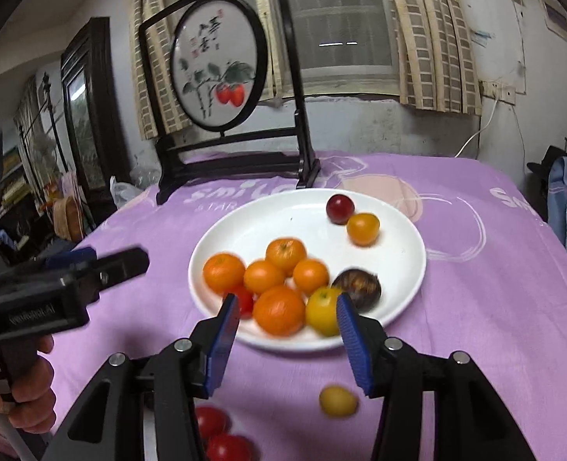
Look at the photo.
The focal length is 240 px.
Is the camera more than 20 inches away from the white plate seen at 402,240? True or false?
False.

In this picture, how far from the camera is the red tomato seen at 245,301?
The red tomato seen at 245,301 sits about 7.7 inches away.

Please determine whether the plum seen at 340,209 is closer to the camera than the small orange tomato seen at 363,228. True or false?
False.

What's the range from the camera to the dark passion fruit seen at 359,285?
Roughly 7.4 inches.

Report the depth value at the point at 114,239.
15.1 inches or so.

How far into the scene is the point at 246,245, counting from the camera?
Roughly 12.1 inches from the viewpoint.

Say the depth of the black-framed round painted screen seen at 219,62.
Approximately 13.6 inches.

